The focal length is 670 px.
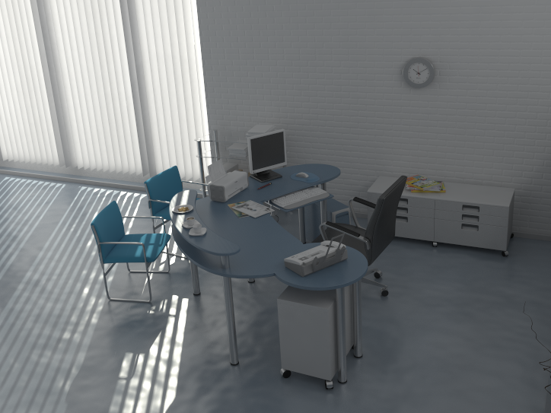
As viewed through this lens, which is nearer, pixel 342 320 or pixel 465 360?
pixel 342 320

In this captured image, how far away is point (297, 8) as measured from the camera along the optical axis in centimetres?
640

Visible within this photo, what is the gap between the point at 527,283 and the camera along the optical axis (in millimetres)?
5581

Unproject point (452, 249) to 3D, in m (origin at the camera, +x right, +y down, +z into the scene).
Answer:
(1.58, 0.39, 6.18)

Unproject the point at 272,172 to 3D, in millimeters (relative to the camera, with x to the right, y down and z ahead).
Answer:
(-25, -308, 6062)

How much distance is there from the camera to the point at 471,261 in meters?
5.97

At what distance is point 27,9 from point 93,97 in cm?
132

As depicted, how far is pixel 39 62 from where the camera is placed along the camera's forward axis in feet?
26.6

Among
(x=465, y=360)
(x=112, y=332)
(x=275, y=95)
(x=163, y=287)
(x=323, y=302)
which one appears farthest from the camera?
(x=275, y=95)

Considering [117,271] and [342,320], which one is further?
[117,271]

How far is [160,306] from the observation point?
5533 mm

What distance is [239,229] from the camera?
5.02 meters

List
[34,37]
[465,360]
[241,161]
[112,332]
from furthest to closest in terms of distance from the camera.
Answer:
[34,37]
[241,161]
[112,332]
[465,360]

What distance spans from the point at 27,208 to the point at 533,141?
214 inches

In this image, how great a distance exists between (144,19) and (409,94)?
306 cm

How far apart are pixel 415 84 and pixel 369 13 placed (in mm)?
776

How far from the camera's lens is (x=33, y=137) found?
855cm

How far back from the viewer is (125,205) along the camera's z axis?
7607 millimetres

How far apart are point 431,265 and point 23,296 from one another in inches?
140

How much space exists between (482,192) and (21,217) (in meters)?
4.89

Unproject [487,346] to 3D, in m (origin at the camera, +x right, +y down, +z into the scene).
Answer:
(1.46, 0.97, 4.82)

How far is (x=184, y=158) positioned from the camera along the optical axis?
7.67 meters
